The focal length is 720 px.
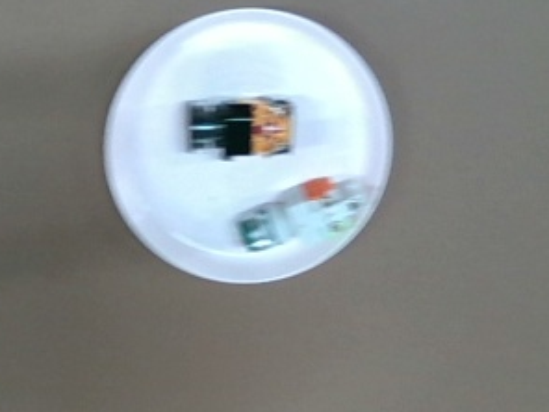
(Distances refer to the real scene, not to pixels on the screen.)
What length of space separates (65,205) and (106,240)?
3.8 centimetres

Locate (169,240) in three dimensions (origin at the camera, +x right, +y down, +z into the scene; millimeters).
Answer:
(-74, 24, 499)

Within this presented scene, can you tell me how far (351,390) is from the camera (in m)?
0.560

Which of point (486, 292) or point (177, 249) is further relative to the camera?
point (486, 292)

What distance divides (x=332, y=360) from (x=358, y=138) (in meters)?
0.173

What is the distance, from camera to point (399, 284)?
53.6 centimetres

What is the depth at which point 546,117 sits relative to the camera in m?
0.506

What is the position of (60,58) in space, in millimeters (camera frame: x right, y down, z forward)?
(-141, -97, 464)

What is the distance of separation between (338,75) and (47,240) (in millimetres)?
232

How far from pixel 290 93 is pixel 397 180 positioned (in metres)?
0.098

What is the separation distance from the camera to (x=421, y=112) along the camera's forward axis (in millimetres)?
498

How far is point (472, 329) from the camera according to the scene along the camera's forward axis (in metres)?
0.552

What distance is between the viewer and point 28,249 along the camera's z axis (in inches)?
19.72

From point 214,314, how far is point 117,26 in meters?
0.216

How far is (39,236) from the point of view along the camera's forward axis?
0.499 m

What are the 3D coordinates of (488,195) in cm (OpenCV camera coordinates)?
(14.7, -0.6, 52.0)

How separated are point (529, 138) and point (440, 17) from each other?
10.4cm

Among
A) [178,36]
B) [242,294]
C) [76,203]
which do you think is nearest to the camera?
[178,36]

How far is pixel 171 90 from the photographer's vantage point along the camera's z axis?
1.548 ft

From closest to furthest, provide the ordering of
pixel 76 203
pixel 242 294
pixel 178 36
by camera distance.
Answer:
pixel 178 36
pixel 76 203
pixel 242 294

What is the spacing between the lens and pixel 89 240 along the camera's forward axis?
50.3 cm

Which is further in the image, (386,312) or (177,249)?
(386,312)

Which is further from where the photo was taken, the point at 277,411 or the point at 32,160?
the point at 277,411
